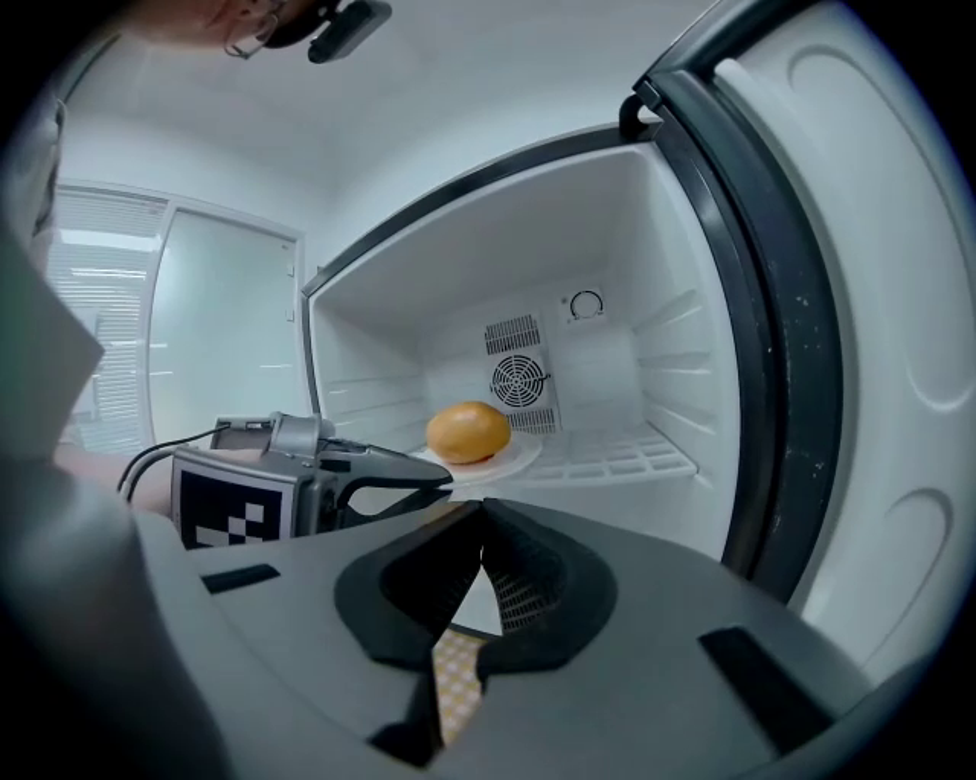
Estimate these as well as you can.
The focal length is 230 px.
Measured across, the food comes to 6.0 cm.
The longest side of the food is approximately 8.5 cm.
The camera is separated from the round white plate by 21.1 cm.
